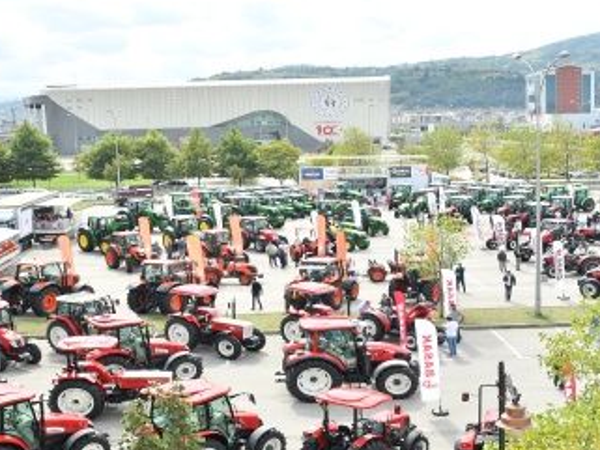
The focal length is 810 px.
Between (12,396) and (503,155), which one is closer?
(12,396)

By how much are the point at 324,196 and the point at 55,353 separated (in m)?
31.1

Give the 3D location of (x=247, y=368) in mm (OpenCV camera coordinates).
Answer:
(-1211, 3304, 18709)

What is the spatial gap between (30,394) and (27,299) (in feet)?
39.5

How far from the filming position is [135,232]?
3298 cm

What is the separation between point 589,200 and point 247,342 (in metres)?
31.2

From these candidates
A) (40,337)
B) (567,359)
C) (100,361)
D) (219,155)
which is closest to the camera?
(567,359)

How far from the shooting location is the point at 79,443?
41.8ft

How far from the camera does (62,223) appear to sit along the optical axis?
39022mm

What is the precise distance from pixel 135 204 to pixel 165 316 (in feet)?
64.3

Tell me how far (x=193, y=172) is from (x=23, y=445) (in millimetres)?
55520

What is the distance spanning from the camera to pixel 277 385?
17.3 metres

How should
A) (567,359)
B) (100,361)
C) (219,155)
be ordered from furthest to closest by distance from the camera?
1. (219,155)
2. (100,361)
3. (567,359)

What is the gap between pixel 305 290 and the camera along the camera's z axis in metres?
21.1

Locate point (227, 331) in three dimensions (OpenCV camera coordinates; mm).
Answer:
(-1748, 2542, 19409)

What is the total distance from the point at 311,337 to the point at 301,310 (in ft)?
15.8

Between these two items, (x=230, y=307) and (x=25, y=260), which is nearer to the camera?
(x=230, y=307)

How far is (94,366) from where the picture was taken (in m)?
15.5

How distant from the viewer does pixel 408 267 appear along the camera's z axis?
81.2 feet

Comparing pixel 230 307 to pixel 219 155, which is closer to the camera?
pixel 230 307

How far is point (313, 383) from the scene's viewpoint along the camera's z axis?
16.1m

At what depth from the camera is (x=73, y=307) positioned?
779 inches

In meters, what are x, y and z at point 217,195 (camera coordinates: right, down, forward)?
(-5.18, -1.88, 50.82)
